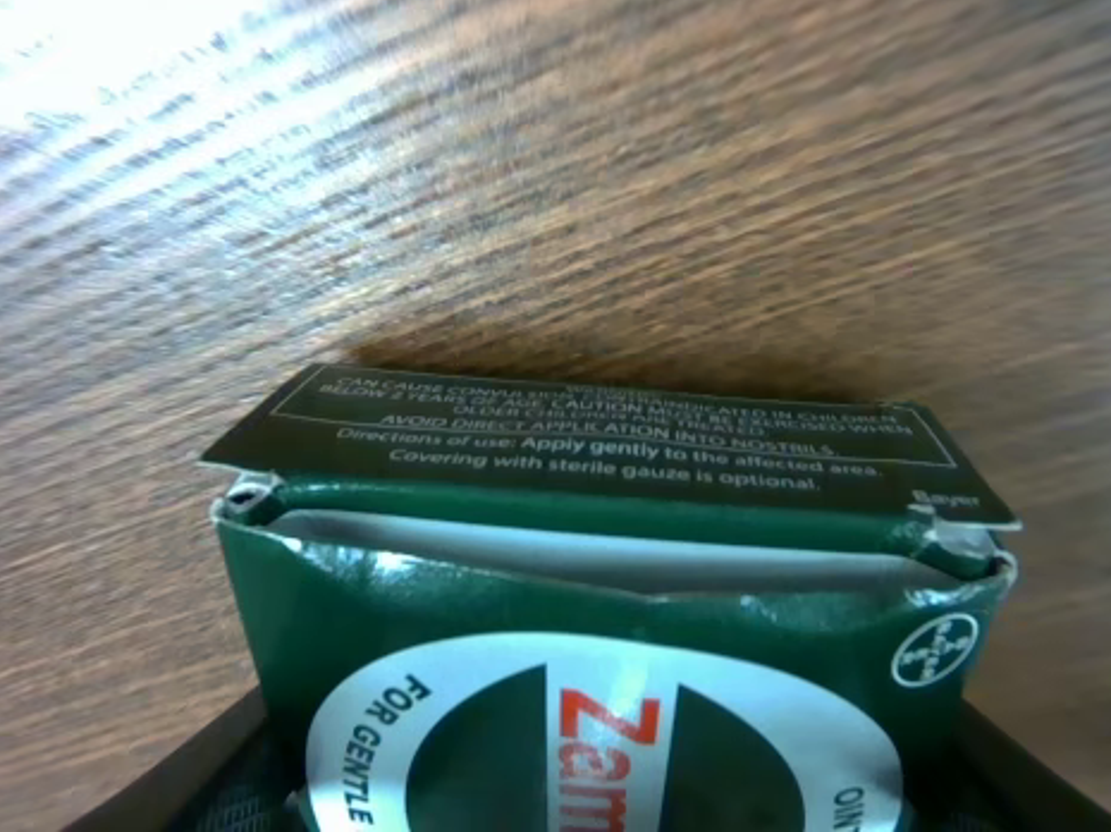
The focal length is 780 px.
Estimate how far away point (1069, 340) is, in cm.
7.8
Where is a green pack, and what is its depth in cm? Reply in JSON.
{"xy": [620, 603], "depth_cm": 6.0}
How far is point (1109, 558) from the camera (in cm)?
9.0
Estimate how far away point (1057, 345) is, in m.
0.078
